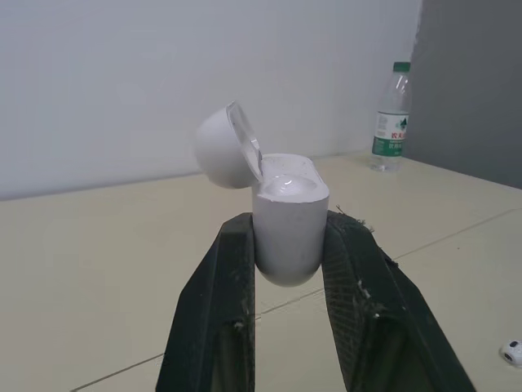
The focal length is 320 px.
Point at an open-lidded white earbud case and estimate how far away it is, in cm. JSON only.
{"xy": [290, 193], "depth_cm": 8.1}
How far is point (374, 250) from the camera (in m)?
0.072
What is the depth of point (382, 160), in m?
0.693
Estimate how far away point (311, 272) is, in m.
0.088
